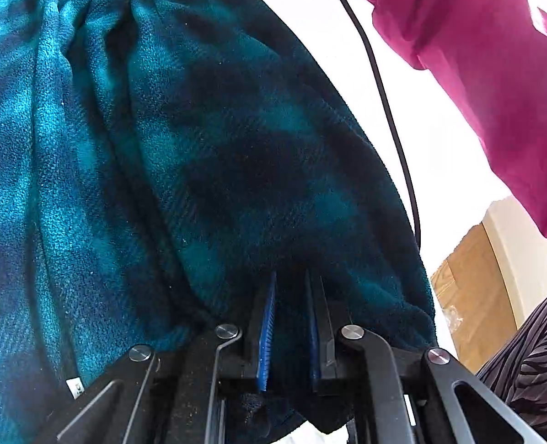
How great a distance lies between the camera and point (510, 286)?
0.868 m

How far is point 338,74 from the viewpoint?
223mm

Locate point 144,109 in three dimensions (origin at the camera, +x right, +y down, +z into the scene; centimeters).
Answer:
(-6.2, -5.3, 11.7)

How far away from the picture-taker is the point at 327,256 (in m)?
0.113

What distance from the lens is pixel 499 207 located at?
0.850m

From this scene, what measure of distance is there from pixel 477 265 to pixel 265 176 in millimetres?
1069

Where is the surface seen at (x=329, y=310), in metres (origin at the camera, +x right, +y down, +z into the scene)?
(0.018, 0.029, 0.088)

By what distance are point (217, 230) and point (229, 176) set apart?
0.023 m

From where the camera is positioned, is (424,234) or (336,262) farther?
(424,234)

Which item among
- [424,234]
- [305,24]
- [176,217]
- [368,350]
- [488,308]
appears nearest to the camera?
[368,350]

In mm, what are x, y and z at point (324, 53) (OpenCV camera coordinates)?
(47, -158, 228)

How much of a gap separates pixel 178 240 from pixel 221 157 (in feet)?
0.132

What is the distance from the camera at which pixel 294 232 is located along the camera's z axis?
0.114 m

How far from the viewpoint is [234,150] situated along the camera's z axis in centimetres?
12.0

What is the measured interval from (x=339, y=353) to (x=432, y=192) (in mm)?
200

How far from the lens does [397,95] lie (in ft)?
0.843

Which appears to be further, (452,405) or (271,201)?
(271,201)

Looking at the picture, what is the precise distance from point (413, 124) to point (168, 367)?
11.25 inches

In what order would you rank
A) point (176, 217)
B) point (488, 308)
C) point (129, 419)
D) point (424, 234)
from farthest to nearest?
point (488, 308)
point (424, 234)
point (176, 217)
point (129, 419)

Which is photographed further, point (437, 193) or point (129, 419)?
point (437, 193)

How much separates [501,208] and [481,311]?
41.1cm

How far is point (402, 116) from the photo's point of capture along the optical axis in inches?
9.53

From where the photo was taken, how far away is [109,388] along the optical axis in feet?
0.172
